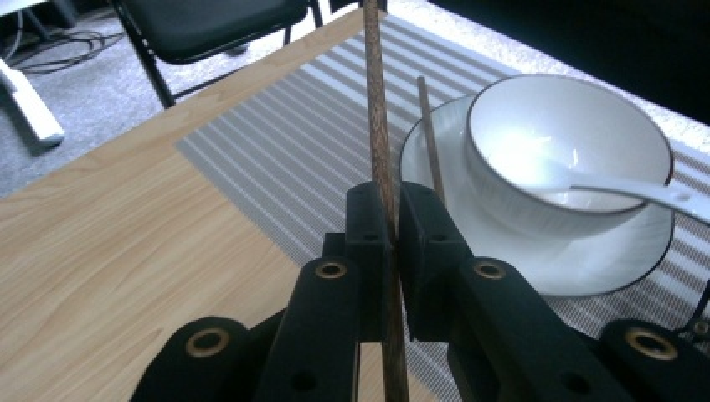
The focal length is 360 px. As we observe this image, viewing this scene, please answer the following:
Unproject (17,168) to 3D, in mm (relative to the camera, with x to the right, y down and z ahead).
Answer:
(-1061, -102, 1137)

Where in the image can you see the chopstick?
(377, 126)

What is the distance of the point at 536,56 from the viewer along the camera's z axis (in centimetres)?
110.5

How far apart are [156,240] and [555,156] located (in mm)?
286

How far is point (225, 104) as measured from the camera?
349 millimetres

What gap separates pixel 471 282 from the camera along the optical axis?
68 millimetres

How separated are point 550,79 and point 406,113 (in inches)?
4.85

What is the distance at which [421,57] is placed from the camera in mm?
384

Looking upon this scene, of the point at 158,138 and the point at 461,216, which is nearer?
the point at 461,216

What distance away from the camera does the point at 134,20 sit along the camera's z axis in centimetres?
79.4

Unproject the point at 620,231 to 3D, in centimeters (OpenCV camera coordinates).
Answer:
(17.6, 2.1, 23.7)

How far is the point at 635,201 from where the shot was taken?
18.2 cm

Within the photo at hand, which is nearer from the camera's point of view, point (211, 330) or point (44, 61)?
point (211, 330)

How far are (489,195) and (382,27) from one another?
0.971ft

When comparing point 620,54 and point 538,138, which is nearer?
point 538,138

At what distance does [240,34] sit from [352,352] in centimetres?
86.4

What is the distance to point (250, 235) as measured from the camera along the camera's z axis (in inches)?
10.27

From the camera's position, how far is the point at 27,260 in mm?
255
